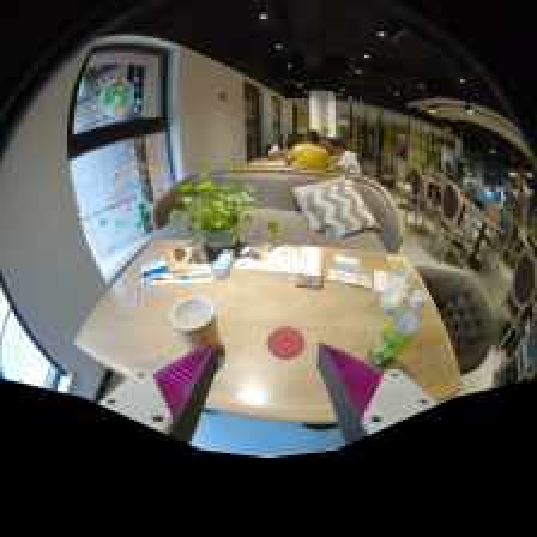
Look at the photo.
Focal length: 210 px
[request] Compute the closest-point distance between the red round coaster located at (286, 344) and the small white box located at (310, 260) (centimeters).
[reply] 16.5cm.
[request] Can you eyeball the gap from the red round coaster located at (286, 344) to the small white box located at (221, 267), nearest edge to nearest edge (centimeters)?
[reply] 25.1cm.
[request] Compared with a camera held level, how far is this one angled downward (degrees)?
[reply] 38 degrees.
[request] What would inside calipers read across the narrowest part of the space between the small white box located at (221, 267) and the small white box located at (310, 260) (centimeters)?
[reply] 21.7cm.
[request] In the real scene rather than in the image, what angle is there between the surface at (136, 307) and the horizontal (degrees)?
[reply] 0 degrees.
